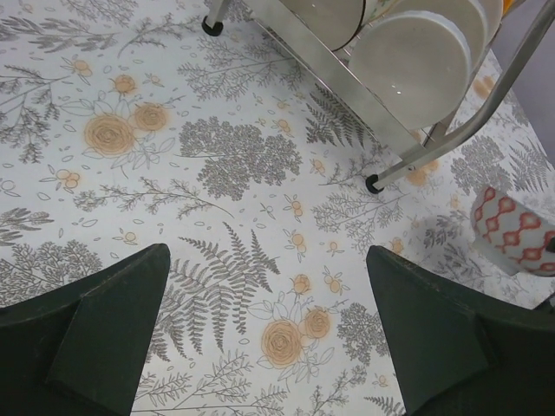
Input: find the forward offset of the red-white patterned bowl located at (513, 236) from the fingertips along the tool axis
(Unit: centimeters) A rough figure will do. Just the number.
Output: 10
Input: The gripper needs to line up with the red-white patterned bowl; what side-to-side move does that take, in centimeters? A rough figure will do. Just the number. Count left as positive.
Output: -23
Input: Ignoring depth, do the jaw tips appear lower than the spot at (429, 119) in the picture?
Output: yes
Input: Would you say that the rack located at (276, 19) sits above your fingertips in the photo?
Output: yes
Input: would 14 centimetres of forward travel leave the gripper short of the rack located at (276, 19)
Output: yes
